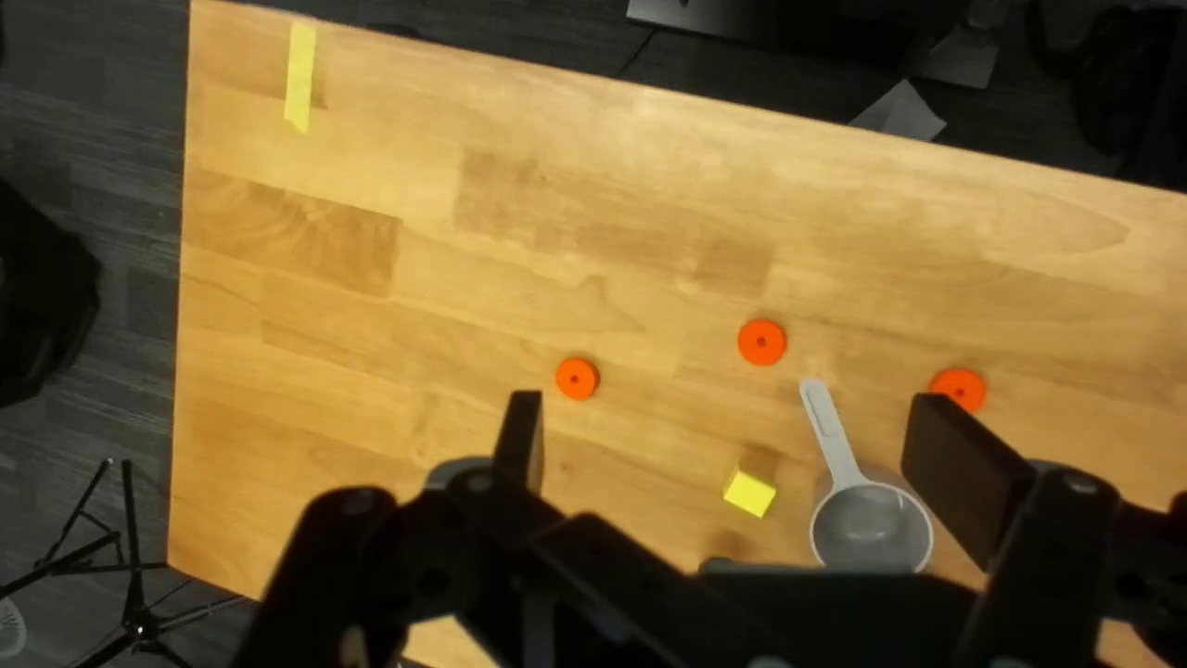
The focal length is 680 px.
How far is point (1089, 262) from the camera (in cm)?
48.0
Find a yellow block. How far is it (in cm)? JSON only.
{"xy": [747, 493], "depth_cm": 54.8}
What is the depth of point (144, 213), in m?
1.576
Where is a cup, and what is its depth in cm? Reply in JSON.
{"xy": [872, 534], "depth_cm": 55.6}
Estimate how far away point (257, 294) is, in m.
0.652
